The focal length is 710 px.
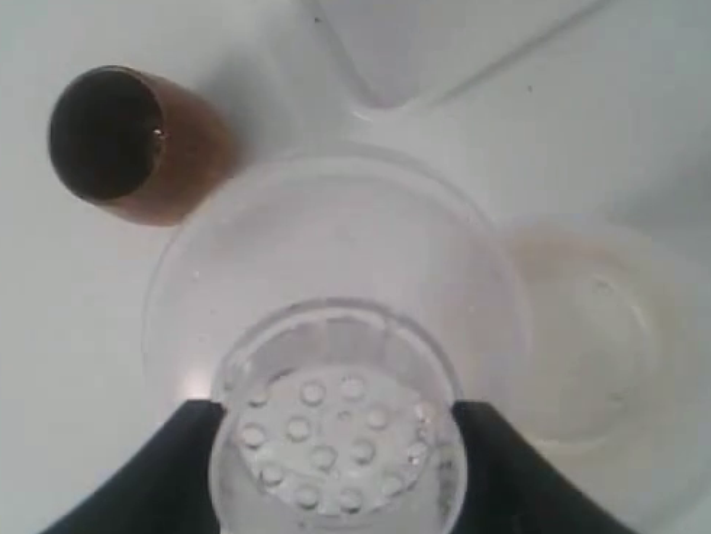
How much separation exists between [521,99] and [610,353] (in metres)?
0.132

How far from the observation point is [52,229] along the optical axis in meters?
0.443

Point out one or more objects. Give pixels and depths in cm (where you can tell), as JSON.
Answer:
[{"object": "wooden cup", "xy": [129, 147], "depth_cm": 36.8}, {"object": "clear domed cap", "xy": [327, 254]}]

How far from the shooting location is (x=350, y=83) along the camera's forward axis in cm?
38.4

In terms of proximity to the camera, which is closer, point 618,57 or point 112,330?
point 618,57

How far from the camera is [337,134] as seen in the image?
387 millimetres

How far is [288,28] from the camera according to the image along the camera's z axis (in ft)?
1.303

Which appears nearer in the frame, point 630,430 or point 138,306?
point 630,430

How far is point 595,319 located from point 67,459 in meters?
0.315

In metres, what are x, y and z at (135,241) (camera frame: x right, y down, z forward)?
(-0.133, -0.015, 0.427)

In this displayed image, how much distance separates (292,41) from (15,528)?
34.0 cm

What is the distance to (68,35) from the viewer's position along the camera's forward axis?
0.439m

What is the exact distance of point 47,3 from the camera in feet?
1.457

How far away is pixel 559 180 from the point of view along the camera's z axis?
1.175ft

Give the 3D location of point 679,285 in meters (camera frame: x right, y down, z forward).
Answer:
(0.153, 0.008, 0.348)

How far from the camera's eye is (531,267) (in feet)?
1.182

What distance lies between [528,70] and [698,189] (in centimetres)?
9.8

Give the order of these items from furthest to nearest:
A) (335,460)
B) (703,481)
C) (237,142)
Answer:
(237,142)
(703,481)
(335,460)
